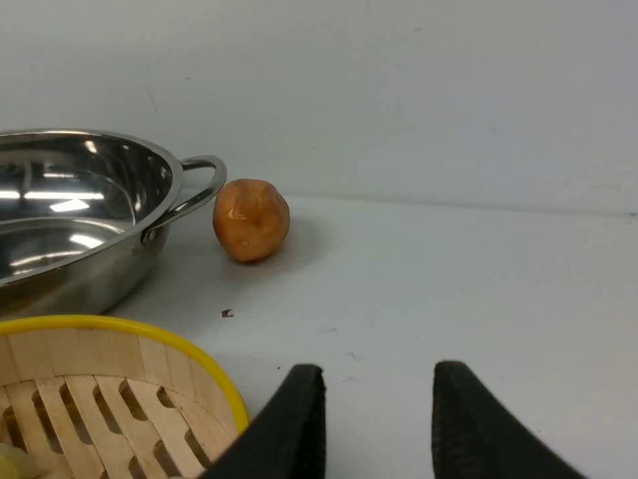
[request] For this image, determine the depth of the spot at pixel (569, 378). Roughly is fine.
[reply] 356 millimeters
[request] How far away from the viewer does the spot at pixel (257, 458) sit? Roughly is fine.
[reply] 81 millimeters
[request] Need to know the nearer one: the spot at pixel (341, 87) or the spot at pixel (120, 374).
[reply] The spot at pixel (120, 374)
[request] Distance of the spot at pixel (257, 458) relative to the spot at pixel (4, 261)? Roughly is fine.
[reply] 491 millimeters
[request] Need the farther of the spot at pixel (297, 435) and the spot at pixel (483, 281) from the camera.
[reply] The spot at pixel (483, 281)
[request] Quick one: depth of the spot at pixel (4, 261)? Roughly is fine.
[reply] 506 millimeters
[request] Can you estimate how far the spot at pixel (120, 374) is from the spot at pixel (297, 435)? Roughly is fine.
[reply] 278 millimeters
